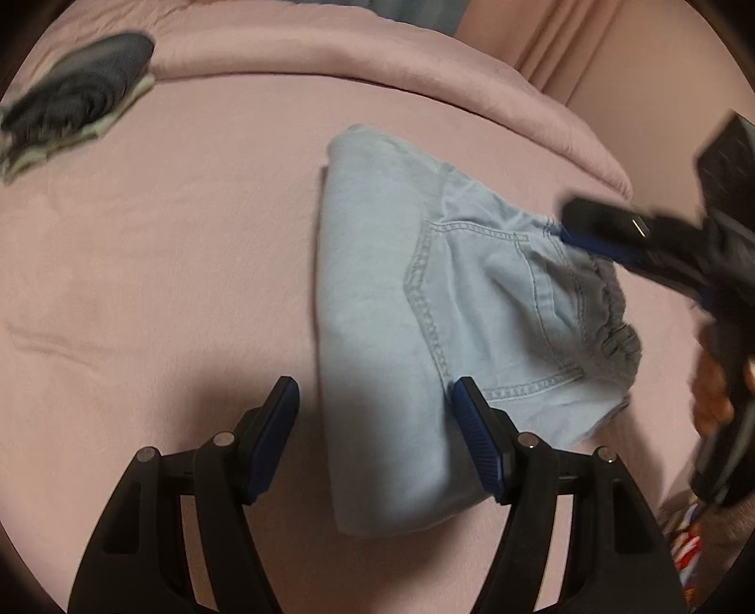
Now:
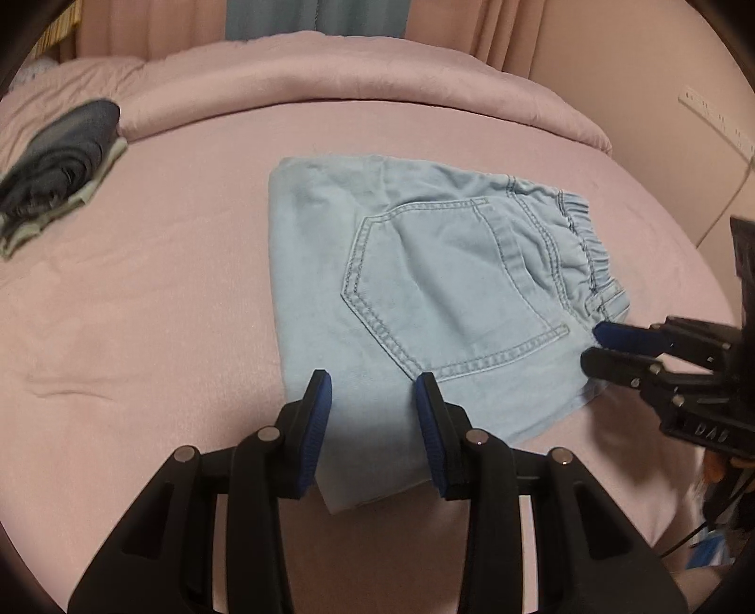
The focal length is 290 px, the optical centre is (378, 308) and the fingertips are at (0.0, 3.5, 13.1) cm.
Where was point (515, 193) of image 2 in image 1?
[551, 234]
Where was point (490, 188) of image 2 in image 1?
[530, 225]
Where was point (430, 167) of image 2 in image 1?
[487, 192]
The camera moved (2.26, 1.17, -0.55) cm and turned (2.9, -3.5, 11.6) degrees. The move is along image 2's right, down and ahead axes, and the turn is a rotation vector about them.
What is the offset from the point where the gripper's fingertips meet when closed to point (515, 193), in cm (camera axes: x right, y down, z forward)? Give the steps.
Same point in image 1: (551, 234)
Lens distortion: too large to triangulate
Estimated depth ≈ 18.3 cm
Right of the camera ≈ 10.0 cm
Down from the camera ≈ -8.4 cm
Offset = (right, down, depth) − fingertips = (10.0, -8.4, 18.3) − (0.0, 3.5, 13.1) = (10.0, -11.9, 5.2) cm
Would closing now pinch that exact spot? no
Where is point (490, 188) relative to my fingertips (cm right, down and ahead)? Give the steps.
Same point in image 1: (530, 225)
Lens distortion: too large to triangulate
Estimated depth ≈ 18.1 cm
Right of the camera ≈ 7.9 cm
Down from the camera ≈ -8.5 cm
Offset = (right, down, depth) − fingertips = (7.9, -8.5, 18.1) − (0.0, 3.5, 13.1) = (7.9, -12.0, 5.0) cm
Would closing now pinch that exact spot? no
